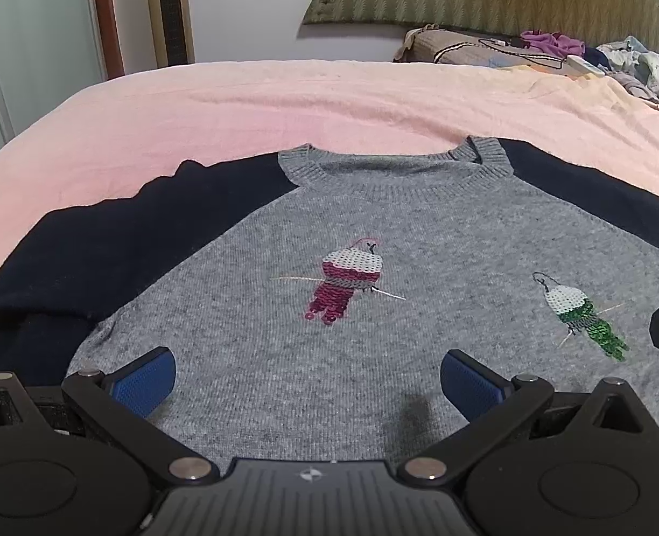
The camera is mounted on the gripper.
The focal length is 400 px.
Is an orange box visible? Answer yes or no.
no
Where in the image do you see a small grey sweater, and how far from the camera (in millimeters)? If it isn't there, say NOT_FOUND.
(422, 242), 263 millimetres
